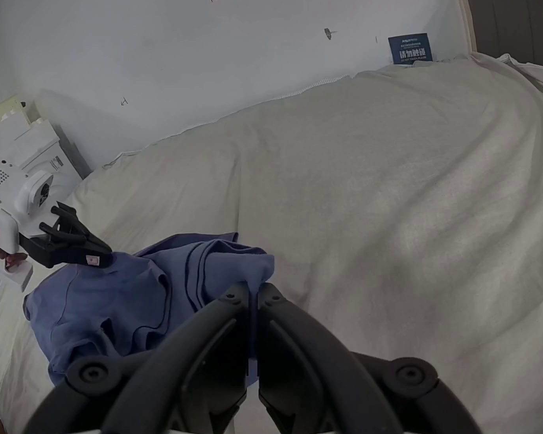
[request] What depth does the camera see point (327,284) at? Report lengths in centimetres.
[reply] around 17.3 cm
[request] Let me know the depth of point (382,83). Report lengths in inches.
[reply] around 18.5 in
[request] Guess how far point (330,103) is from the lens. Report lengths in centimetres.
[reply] around 47.1 cm
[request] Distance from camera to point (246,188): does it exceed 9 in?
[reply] yes
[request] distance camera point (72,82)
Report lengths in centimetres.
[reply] around 74.5 cm
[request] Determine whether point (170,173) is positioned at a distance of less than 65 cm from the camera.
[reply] yes
